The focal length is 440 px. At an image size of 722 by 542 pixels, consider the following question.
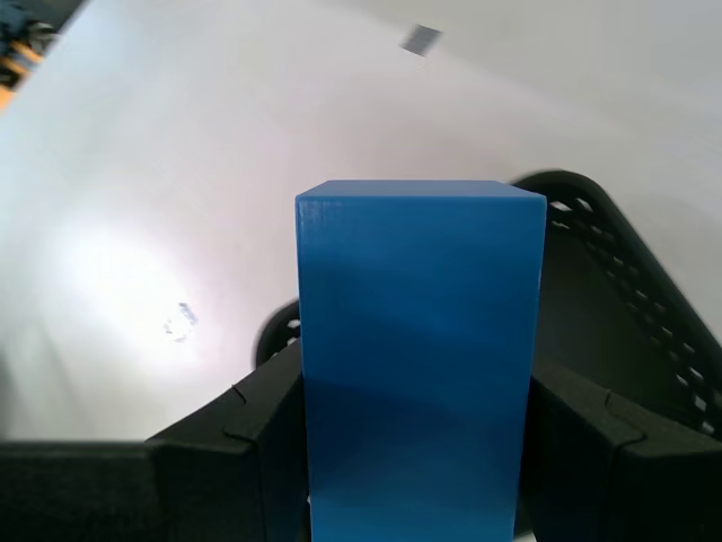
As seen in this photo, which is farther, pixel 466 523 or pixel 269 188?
pixel 269 188

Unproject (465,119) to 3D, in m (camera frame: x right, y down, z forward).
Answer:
(0.069, -0.109, 0.308)

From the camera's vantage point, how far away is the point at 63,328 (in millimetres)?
409

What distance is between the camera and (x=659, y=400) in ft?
0.704

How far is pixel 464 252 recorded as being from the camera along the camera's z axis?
0.236ft

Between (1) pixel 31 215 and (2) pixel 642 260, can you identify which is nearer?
(2) pixel 642 260

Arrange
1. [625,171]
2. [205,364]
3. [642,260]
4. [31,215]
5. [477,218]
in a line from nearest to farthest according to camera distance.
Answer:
[477,218]
[642,260]
[625,171]
[205,364]
[31,215]

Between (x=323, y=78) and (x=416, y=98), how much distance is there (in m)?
0.097

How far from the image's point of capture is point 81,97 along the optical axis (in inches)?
21.23

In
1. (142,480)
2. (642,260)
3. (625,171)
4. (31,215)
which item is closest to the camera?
(142,480)

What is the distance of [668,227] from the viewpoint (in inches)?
9.26

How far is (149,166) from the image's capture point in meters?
0.436

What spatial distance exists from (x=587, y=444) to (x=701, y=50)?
0.984ft

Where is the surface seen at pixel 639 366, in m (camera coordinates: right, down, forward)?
(0.139, 0.048, 0.222)

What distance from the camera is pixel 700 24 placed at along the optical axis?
10.33 inches

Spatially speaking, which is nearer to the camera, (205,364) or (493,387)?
(493,387)

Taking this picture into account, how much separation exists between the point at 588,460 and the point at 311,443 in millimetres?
47

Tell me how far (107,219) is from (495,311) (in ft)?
1.521

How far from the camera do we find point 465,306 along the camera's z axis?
74mm

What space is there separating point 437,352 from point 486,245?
2.0 cm

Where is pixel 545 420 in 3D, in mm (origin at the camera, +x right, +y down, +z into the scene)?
(31, 26, 75)

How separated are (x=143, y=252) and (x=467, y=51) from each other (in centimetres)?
32.5

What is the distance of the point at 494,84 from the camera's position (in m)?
0.307
